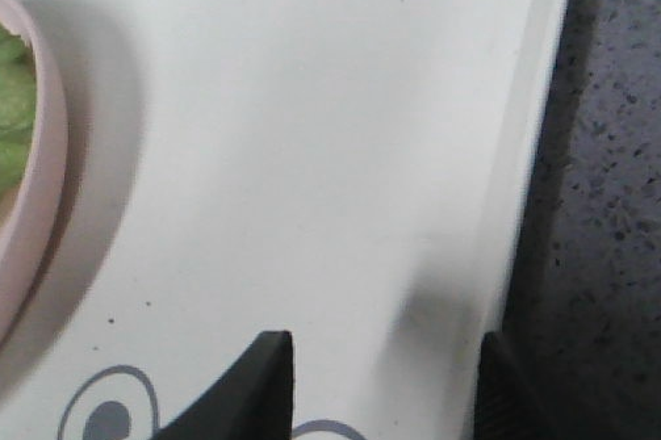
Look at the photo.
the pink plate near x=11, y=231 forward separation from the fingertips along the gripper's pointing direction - 70 millimetres
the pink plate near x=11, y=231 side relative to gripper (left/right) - Left
